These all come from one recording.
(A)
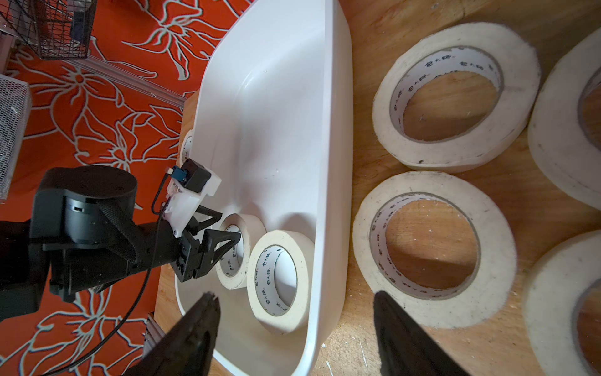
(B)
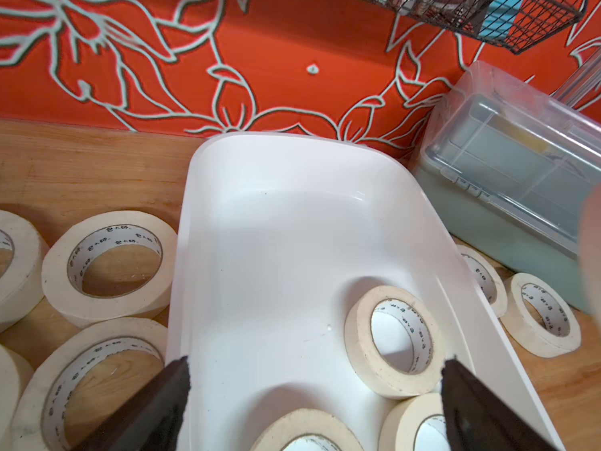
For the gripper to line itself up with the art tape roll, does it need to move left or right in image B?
Left.
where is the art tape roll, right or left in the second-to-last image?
Right.
